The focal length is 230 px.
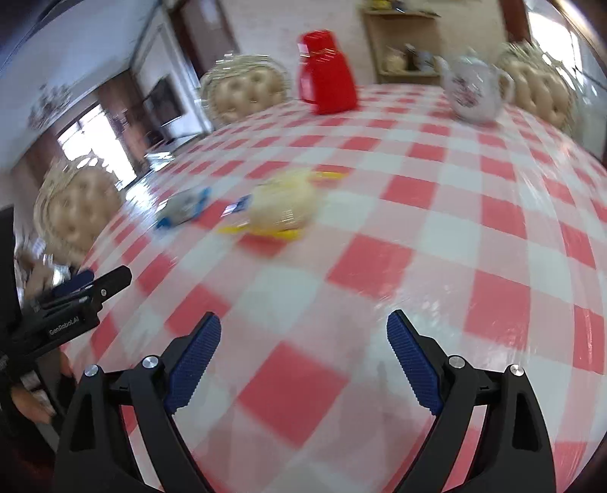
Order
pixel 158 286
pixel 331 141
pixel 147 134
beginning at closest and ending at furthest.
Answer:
pixel 158 286 → pixel 331 141 → pixel 147 134

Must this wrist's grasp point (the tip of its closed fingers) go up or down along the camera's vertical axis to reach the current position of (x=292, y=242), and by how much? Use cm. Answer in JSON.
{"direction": "up", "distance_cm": 4.5}

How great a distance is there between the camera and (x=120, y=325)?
0.200 metres

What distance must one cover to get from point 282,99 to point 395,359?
138.8 cm

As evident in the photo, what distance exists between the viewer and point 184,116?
2.566 m

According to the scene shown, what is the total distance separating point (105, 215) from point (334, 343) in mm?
1221

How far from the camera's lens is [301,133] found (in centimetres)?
44.5

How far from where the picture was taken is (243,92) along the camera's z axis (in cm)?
102.2

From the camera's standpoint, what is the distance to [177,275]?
0.761 ft

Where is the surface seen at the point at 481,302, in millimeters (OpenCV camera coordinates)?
(127, 36, 130)

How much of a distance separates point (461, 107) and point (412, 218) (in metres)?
0.357

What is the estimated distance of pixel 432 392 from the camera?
6.1cm

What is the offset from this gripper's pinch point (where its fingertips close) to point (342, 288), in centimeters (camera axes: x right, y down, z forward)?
(2.7, -0.9, 4.3)

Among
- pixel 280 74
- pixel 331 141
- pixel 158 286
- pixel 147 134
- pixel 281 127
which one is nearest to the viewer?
pixel 158 286

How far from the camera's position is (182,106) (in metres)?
2.402

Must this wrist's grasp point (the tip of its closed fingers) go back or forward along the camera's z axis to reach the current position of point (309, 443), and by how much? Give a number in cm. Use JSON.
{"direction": "back", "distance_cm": 2.7}

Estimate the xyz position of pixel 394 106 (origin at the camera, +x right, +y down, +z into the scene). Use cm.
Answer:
(22.9, -37.0, 47.7)

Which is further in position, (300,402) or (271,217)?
(271,217)

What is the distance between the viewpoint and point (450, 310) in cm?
13.5

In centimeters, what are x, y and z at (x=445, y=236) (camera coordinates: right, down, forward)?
(12.4, -1.4, 17.9)

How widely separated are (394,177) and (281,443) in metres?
0.281

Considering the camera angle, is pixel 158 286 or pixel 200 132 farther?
pixel 200 132

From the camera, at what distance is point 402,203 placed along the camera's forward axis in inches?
8.73

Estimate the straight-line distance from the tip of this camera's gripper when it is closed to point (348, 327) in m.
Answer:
0.038

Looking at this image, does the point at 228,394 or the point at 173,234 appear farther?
the point at 173,234

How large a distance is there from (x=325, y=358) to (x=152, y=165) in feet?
15.940
